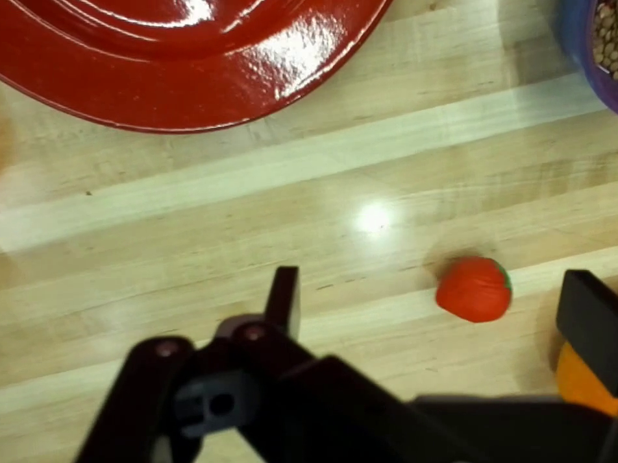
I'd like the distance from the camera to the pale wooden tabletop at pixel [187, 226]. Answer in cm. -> 31.0 cm
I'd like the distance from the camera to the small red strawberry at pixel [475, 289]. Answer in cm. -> 30.8 cm
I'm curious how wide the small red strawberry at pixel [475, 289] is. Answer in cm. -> 4.8 cm
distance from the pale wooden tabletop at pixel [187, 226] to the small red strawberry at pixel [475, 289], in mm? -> 191 mm
